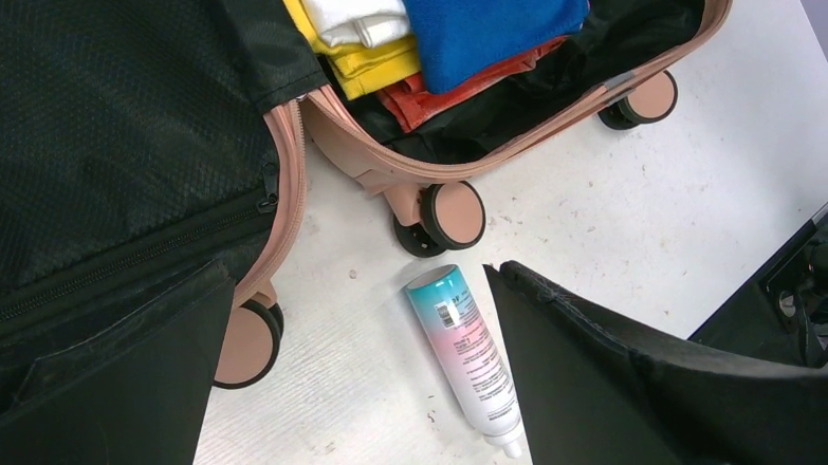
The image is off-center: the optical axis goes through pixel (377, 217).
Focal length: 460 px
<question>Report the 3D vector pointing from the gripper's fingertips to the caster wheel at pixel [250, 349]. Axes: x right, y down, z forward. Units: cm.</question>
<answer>(-7.0, 6.1, 12.0)</answer>
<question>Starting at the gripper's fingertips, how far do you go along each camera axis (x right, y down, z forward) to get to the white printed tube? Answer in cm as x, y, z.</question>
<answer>(7.8, 9.8, 18.4)</answer>
